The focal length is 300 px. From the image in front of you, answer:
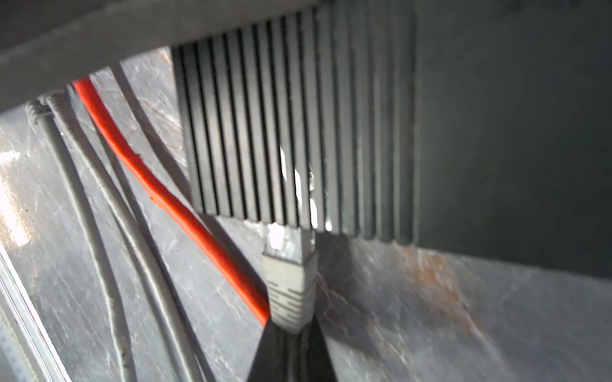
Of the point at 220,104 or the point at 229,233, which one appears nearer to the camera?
the point at 220,104

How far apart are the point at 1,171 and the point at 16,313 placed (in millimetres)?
139

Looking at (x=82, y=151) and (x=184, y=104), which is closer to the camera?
(x=184, y=104)

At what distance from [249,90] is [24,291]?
0.30 metres

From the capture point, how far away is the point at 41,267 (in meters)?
0.21

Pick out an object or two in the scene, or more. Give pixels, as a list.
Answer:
- black switch (529, 110)

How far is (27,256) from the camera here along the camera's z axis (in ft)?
0.70

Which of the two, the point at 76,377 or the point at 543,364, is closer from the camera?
the point at 543,364

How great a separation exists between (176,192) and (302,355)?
2.86 inches

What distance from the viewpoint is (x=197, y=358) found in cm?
14.5

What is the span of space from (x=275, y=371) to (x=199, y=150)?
0.168ft

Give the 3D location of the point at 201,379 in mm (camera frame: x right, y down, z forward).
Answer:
(-47, 78, 141)

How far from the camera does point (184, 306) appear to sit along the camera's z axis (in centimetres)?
13.8

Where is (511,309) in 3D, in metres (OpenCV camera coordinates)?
(0.047, 0.025, 0.076)

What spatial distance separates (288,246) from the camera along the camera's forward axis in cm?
7.9

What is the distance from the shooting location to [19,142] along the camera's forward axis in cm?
17.0

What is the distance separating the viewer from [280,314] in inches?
3.44

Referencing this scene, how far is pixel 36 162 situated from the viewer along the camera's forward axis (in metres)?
0.17
